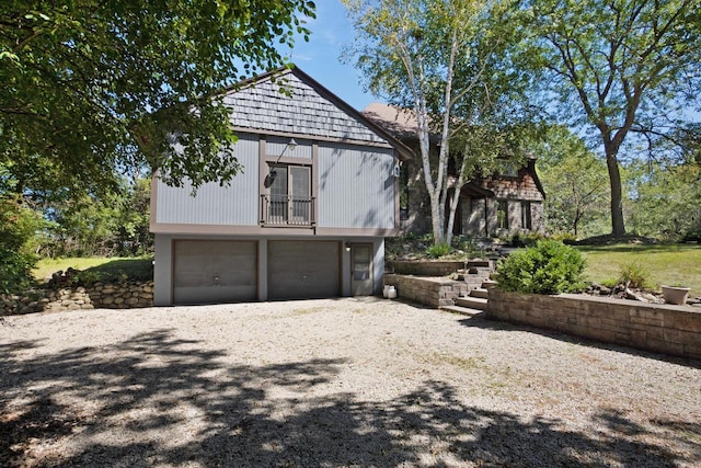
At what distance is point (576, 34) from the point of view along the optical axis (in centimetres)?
1705

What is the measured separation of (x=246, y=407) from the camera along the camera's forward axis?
361 centimetres

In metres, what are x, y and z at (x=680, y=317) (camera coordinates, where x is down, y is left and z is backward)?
(1.14, -4.51, -5.05)

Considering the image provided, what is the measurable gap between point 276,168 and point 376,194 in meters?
3.48

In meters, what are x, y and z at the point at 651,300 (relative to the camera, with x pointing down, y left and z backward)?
(1.15, -5.18, -6.38)

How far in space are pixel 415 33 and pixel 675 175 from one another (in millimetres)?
16873

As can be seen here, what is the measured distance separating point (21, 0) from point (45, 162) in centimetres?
476

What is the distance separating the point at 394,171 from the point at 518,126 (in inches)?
291

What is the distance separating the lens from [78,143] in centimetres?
459

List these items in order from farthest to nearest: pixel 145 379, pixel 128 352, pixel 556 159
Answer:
1. pixel 556 159
2. pixel 128 352
3. pixel 145 379

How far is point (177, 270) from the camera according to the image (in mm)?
11164

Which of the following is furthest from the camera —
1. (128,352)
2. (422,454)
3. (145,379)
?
(128,352)

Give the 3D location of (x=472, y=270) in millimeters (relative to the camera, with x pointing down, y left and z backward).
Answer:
(1061, -3585, -10859)

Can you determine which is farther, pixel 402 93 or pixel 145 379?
pixel 402 93

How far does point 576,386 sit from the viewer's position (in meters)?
4.12

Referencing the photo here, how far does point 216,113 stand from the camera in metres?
5.07

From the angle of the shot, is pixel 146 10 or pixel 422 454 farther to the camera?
pixel 146 10

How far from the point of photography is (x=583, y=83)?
731 inches

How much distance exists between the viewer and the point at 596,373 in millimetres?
4520

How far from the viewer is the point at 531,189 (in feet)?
70.0

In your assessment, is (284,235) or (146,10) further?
(284,235)

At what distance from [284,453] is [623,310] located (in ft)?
18.2

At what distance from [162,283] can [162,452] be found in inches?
351
